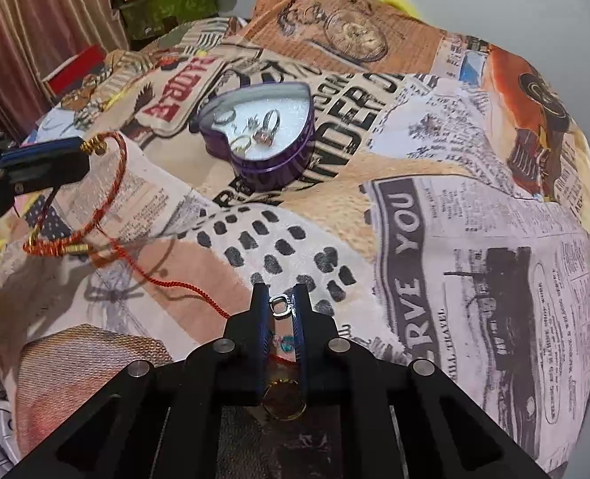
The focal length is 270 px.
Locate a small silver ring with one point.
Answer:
[280, 307]

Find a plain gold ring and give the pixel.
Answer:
(283,402)

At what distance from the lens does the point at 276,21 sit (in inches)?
15.50

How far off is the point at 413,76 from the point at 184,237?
0.319 meters

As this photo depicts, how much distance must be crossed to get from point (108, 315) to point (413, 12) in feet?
4.706

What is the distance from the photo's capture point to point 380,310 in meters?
0.127

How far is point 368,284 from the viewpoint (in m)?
0.135

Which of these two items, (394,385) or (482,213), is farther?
(482,213)

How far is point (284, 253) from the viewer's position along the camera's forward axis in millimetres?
141

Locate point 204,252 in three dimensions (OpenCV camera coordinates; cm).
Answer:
(-4.7, 0.7, 13.8)

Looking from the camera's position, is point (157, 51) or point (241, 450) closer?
point (241, 450)

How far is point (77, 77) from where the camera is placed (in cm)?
70.1

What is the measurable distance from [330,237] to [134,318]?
0.109 m

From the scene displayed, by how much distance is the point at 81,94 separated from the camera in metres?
0.575

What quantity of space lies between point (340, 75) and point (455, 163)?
0.162 metres

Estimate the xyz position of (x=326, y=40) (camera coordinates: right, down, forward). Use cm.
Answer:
(6.3, -35.4, 39.4)

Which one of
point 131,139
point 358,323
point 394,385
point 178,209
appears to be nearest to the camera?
point 394,385

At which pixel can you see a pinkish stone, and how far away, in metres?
[262, 135], 0.198 metres

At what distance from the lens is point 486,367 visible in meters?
0.117

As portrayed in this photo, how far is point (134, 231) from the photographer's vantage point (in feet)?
0.593
